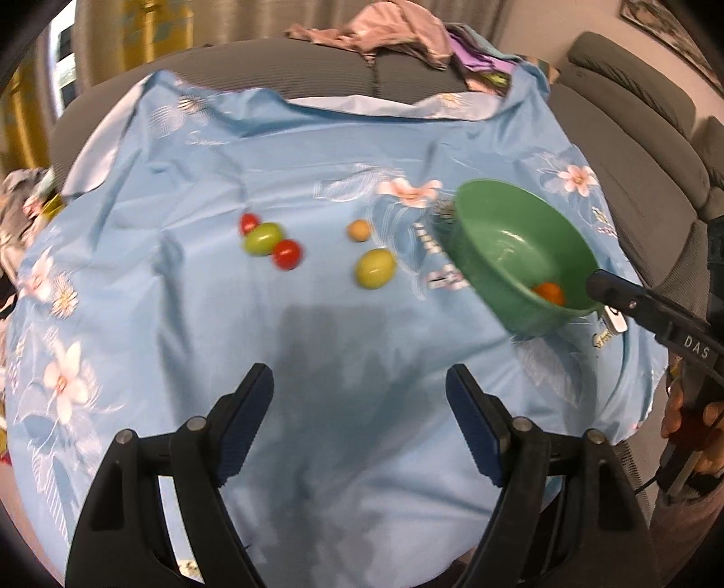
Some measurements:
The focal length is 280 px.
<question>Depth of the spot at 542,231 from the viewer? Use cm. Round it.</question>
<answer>Depth: 33 centimeters.</answer>
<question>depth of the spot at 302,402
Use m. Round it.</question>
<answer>Its depth is about 0.20 meters.</answer>
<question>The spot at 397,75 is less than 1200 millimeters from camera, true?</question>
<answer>yep</answer>
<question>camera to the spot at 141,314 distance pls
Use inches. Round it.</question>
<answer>Around 8 inches.</answer>
